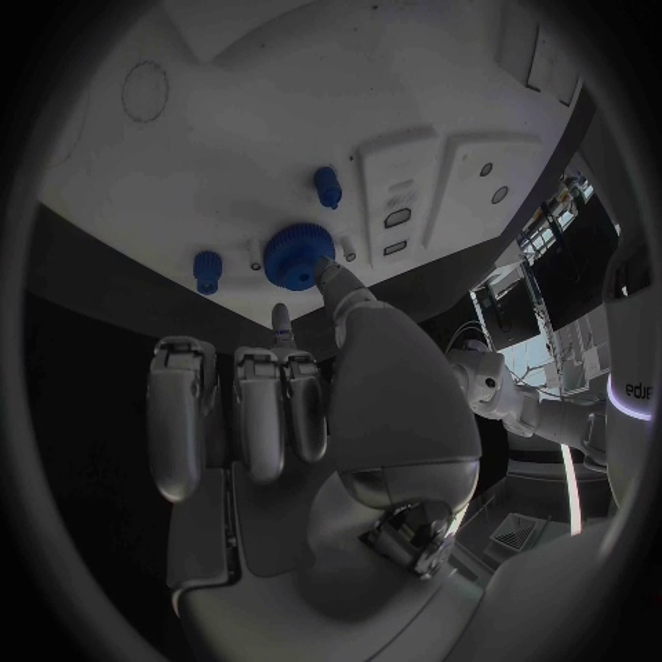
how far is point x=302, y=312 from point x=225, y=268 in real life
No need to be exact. 0.13 m.
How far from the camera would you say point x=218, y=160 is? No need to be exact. 0.07 m.
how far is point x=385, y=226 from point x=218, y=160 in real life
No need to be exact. 0.12 m.
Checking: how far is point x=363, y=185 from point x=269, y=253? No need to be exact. 0.07 m.
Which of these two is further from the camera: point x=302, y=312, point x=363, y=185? Point x=302, y=312.
